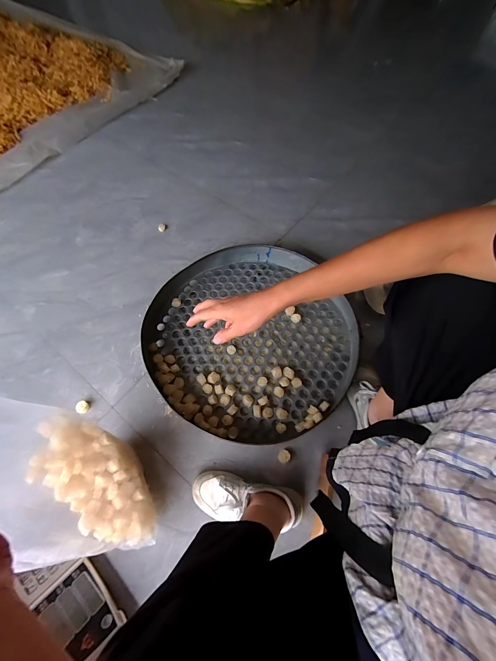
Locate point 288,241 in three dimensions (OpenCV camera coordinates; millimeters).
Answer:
(147, -322, 1015)

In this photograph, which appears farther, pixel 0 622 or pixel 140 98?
pixel 140 98

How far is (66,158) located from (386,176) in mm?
1467

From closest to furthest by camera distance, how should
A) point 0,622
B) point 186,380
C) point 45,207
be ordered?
point 0,622 < point 186,380 < point 45,207

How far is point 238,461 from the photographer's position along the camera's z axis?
0.689m

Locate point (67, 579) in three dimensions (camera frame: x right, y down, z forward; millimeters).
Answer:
(-357, 491, 552)

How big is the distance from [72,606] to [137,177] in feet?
4.277

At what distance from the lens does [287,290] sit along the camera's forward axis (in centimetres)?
36.9

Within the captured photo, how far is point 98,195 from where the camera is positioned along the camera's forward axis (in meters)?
1.072

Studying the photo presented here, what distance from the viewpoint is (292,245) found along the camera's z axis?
1.015 metres

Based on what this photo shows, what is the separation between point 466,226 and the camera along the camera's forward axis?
304mm

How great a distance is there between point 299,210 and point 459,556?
3.492 ft

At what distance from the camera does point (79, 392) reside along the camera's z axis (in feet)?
2.483

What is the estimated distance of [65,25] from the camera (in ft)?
5.711

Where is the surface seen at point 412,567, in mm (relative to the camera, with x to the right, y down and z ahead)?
(118, 169, 200)

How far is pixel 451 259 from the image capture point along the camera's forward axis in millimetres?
326

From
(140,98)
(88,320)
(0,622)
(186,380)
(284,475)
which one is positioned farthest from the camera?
(140,98)

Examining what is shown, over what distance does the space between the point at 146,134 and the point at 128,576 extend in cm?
158.2

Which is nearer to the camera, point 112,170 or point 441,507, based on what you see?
point 441,507

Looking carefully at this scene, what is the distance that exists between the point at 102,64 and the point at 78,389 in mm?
1748

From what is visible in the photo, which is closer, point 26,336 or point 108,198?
point 26,336

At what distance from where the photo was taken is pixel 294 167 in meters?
1.199

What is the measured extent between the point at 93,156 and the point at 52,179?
20.2cm
